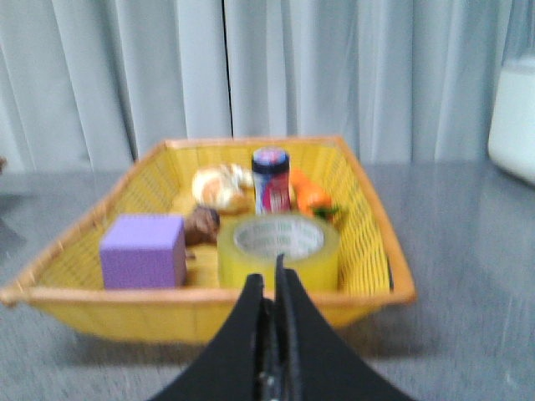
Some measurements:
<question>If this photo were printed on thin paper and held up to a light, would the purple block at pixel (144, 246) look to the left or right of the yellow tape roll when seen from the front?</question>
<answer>left</answer>
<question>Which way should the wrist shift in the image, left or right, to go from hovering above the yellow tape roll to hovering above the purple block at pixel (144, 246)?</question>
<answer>left</answer>
